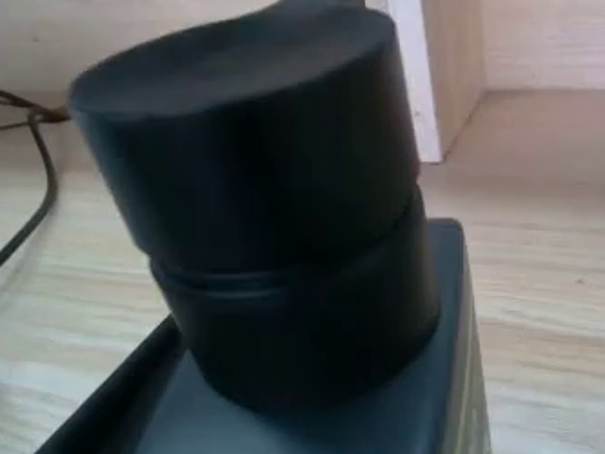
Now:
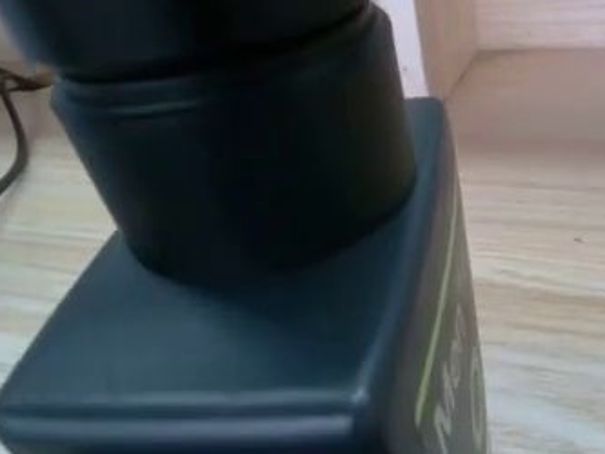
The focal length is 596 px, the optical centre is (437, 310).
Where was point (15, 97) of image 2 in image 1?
[42, 129]
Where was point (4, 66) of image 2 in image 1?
[31, 98]
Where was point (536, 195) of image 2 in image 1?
[542, 237]
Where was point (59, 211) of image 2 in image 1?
[90, 245]
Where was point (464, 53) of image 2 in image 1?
[472, 95]
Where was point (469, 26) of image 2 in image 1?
[477, 68]
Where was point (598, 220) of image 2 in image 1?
[599, 263]
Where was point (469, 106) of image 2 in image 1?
[478, 147]
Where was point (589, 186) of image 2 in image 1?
[591, 229]
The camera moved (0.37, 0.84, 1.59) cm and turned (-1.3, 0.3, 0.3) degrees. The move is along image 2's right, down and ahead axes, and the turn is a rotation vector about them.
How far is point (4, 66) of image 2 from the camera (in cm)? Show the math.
Match in image 1: (31, 98)
Lens distortion: small
Without the rotation = (31, 98) rotated by (1.3, -0.3, -0.3) degrees = (22, 84)
Shift in x = 22 − 4 = 18 px
Pixels from centre = 22 − 437 = -415 px
Depth = (focal length × move right − pixels from centre × move ahead) ÷ shift = (596 × 0.37 − (-415) × 1.59) ÷ 18 = (220.52 − (-659.85)) ÷ 18 = 880.37 ÷ 18 = 48.9 cm
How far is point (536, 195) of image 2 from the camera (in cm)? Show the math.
Match in image 1: (542, 237)
Lens distortion: small
Without the rotation = (542, 237) rotated by (1.3, -0.3, -0.3) degrees = (539, 223)
Shift in y = 223 − 195 = 28 px
Pixels from centre = 223 − 310 = -87 px
Depth = (focal length × move down − pixels from centre × move ahead) ÷ shift = (596 × 0.84 − (-87) × 1.59) ÷ 28 = (500.64 − (-138.33)) ÷ 28 = 638.97 ÷ 28 = 22.8 cm
